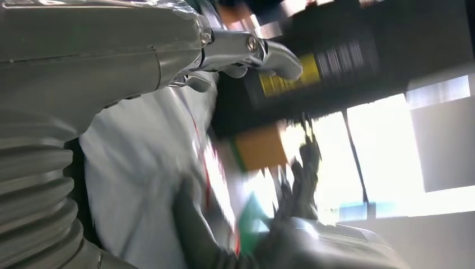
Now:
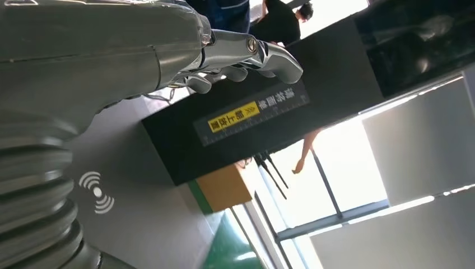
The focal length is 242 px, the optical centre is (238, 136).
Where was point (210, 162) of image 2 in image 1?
[256, 120]
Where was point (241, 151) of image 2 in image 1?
[292, 112]
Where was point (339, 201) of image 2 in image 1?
[369, 187]
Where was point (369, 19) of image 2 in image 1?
out of view
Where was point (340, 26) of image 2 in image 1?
out of view
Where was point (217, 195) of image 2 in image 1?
[254, 158]
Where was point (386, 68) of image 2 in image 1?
out of view
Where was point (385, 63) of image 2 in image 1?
out of view
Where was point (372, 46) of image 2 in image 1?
out of view
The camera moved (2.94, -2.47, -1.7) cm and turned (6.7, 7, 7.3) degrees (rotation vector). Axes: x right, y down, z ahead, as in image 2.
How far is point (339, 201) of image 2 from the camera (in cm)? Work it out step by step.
In image 1: (369, 187)
Lens distortion: small
Corrected for the turn = (369, 187) rotated by (-6.7, -7, -7.3) degrees = (343, 199)
Shift in x = 343 − 339 = 4 px, too small to triangulate
Estimated depth ≈ 230.1 cm
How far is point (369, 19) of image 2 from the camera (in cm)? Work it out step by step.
In image 1: out of view, so can't triangulate
Estimated depth ≈ 33.6 cm
